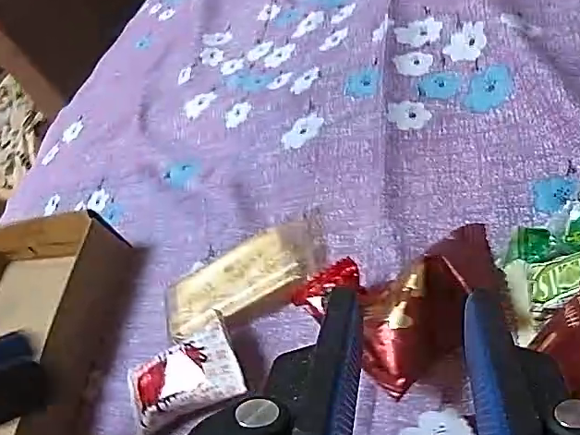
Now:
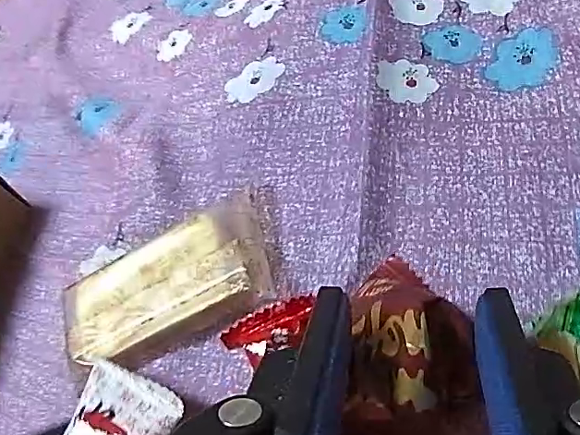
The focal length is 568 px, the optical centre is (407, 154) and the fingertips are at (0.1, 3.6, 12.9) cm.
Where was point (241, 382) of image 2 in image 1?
[302, 332]
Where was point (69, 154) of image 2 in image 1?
[162, 205]
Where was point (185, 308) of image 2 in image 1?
[256, 292]
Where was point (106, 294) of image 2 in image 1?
[198, 288]
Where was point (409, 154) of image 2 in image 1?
[413, 163]
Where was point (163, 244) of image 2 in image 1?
[241, 251]
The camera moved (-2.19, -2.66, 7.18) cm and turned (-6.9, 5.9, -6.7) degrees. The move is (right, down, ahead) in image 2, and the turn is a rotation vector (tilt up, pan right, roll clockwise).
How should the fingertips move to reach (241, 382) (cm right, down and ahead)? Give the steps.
Same point in image 1: (302, 332)
Lens distortion: too large to triangulate
Depth by eye ≈ 15.0 cm
Right of the camera ≈ -4.8 cm
Down from the camera ≈ 6.6 cm
From the fingertips = (right, down, depth) - fingertips = (-4.8, 6.6, 15.0) - (0.1, 3.6, 12.9) = (-4.9, 3.0, 2.1) cm
Between the fingers? no
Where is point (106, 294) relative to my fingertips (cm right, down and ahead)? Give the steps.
Same point in image 1: (198, 288)
Lens distortion: large, but it has little effect on this depth
Corrected for the turn = (198, 288) rotated by (6.9, -5.9, 6.7) degrees = (123, 193)
Shift in y = 193 - 294 = -101 px
Pixels from centre = 193 - 154 = 39 px
Depth = (focal length * move down - pixels from centre * move ahead) / shift = (568 * (-2.66) - 39 * 7.18) / (-101) = (-1510.88 - 280.02) / (-101) = -1790.9 / (-101) = 17.7 cm
Right of the camera ≈ -10.7 cm
Down from the camera ≈ 4.9 cm
From the fingertips = (right, down, depth) - fingertips = (-10.7, 4.9, 17.7) - (0.1, 3.6, 12.9) = (-10.8, 1.3, 4.8) cm
Between the fingers? no
